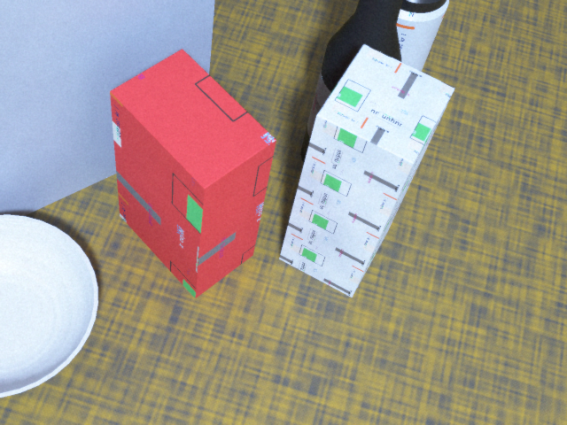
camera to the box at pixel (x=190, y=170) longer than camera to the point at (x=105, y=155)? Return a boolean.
False
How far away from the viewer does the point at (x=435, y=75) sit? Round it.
~85 centimetres
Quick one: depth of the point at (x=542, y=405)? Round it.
~68 centimetres
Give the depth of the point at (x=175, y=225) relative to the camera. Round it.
~63 centimetres
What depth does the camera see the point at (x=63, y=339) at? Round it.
~65 centimetres
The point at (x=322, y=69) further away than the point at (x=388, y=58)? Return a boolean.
True
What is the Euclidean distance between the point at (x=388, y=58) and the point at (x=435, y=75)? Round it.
~28 centimetres
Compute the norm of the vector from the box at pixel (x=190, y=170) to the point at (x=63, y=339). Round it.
~19 centimetres
